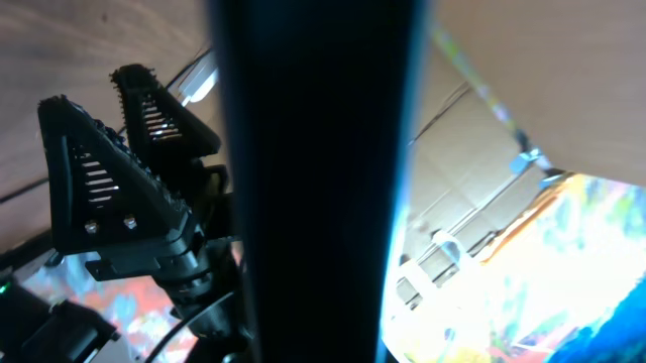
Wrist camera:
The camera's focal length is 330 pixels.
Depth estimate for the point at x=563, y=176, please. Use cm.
around 97.9 centimeters

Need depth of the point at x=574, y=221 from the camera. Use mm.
around 1024 millimeters

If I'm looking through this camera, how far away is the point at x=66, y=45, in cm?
around 22.2 centimeters

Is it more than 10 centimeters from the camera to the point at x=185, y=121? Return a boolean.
true

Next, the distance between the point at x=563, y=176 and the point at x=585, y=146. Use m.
around 0.319 meters

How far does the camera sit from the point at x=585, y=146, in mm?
around 706 millimeters

